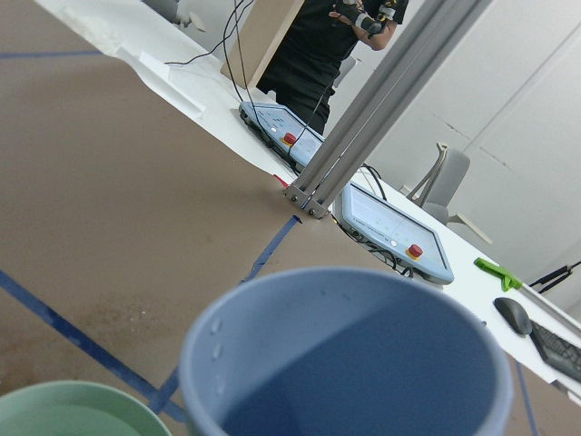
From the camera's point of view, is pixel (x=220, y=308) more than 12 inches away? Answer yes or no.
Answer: no
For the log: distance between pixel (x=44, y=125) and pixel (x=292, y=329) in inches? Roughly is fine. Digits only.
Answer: 17
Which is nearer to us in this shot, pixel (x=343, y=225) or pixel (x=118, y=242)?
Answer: pixel (x=118, y=242)
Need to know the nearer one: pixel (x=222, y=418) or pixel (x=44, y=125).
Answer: pixel (x=222, y=418)
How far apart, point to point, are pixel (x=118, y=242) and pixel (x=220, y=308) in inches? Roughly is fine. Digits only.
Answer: 11
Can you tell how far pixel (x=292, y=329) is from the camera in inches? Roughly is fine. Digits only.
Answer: 6
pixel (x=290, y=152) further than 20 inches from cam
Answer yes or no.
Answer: yes
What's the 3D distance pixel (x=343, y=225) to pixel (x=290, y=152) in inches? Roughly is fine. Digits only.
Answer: 9
